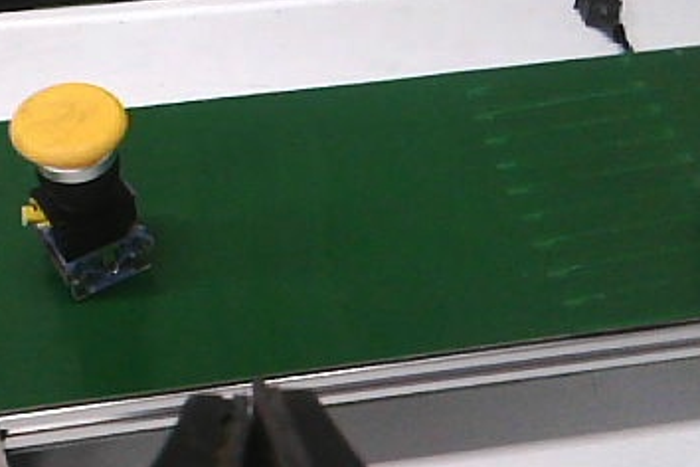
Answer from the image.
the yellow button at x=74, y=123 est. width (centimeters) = 3.8
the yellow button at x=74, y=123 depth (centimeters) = 31.4
